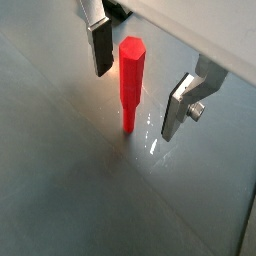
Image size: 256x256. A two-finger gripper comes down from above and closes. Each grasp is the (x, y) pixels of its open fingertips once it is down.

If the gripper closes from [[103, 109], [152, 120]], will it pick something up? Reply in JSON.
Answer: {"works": false, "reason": "misses"}

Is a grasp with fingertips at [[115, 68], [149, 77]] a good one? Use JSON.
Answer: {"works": true}

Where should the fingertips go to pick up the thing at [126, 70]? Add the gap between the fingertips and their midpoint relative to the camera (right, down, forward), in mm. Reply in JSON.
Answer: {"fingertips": [[108, 79], [153, 83]], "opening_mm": 44, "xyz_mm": [5, -34, 153]}

